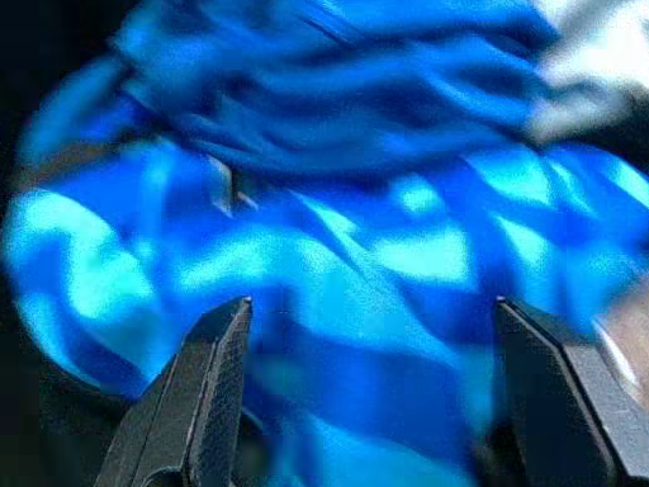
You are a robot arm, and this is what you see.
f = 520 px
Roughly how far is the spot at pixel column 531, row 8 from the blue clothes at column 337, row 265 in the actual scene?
Approximately 0.115 m.
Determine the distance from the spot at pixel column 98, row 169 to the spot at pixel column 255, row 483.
Approximately 0.111 m.
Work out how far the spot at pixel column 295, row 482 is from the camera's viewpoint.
Approximately 0.115 m.
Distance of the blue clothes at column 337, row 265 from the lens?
Approximately 0.115 m.
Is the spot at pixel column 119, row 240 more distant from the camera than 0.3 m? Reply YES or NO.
NO.
